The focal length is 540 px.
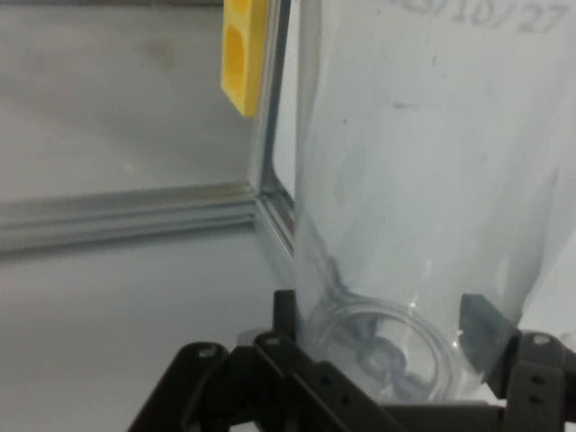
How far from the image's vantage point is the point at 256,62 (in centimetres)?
86.8

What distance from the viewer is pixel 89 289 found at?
0.789m

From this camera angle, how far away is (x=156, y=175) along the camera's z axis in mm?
1087

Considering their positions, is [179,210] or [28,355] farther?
[179,210]

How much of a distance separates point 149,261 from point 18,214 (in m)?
0.209

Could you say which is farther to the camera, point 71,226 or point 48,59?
point 48,59

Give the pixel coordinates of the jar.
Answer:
(422,180)

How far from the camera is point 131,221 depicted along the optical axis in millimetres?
893

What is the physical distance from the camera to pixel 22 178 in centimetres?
102.6

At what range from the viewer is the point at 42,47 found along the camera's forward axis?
1.624 m

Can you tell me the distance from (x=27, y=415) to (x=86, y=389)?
67 mm

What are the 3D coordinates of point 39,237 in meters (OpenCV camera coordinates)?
(-0.382, 0.033, 0.843)

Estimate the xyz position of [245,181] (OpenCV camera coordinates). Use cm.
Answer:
(-8.0, -6.3, 100.5)

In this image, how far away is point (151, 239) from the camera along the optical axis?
2.958 ft

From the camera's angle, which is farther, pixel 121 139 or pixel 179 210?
pixel 121 139

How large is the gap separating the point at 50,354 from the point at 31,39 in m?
1.324

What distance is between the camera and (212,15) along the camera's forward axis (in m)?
1.981

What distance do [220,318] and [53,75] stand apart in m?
0.992
